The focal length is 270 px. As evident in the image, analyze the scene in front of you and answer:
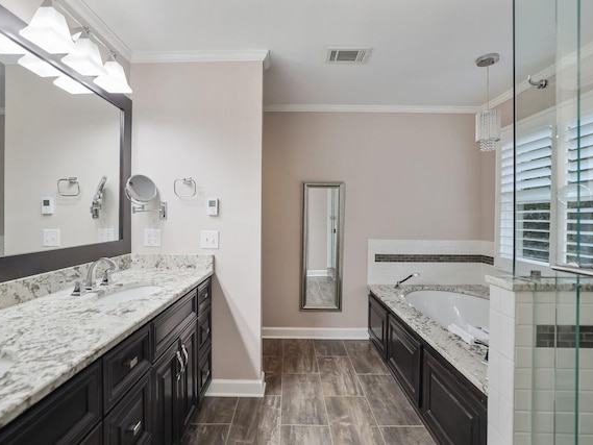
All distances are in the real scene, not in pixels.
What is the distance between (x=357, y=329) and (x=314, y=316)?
52cm

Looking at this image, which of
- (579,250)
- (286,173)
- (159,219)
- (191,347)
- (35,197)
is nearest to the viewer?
(579,250)

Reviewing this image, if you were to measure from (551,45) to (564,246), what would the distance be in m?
0.87

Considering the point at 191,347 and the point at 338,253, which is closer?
the point at 191,347

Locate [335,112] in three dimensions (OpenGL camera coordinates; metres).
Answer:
(0.43, 1.24, -3.08)

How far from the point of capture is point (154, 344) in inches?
48.2

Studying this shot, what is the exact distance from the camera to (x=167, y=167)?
2.06 metres

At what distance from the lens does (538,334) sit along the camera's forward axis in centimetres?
108

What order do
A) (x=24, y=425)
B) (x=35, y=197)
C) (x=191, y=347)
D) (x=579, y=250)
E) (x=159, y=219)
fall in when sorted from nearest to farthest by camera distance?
(x=24, y=425)
(x=579, y=250)
(x=35, y=197)
(x=191, y=347)
(x=159, y=219)

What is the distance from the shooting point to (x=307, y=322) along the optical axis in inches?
122

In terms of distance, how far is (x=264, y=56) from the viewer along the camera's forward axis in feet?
6.71

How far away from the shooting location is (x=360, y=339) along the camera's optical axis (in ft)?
10.1

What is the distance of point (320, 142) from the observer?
3082mm

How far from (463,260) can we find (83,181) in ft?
11.8

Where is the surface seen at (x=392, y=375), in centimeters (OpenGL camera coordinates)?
(82, -131, -236)

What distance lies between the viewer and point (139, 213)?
6.77 ft

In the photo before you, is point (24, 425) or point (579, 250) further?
point (579, 250)

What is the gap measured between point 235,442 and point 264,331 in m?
1.43

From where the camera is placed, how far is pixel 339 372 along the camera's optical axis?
2.41m

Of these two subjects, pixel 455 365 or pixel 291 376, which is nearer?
pixel 455 365

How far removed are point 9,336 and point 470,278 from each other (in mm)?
3714

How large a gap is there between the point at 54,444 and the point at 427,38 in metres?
2.70

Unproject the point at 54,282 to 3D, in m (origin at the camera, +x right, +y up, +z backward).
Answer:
(-1.29, -0.32, -1.42)
